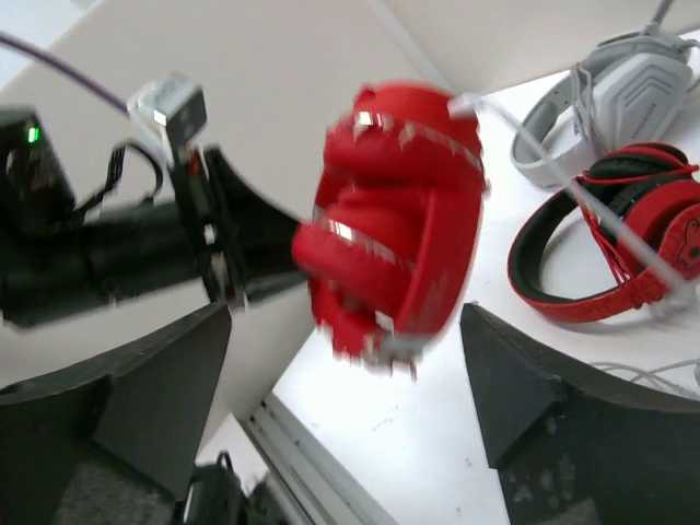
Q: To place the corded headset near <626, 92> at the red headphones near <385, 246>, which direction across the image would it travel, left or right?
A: left
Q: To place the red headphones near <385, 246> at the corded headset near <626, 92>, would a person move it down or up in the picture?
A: up
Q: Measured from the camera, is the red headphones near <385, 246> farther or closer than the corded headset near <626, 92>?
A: closer
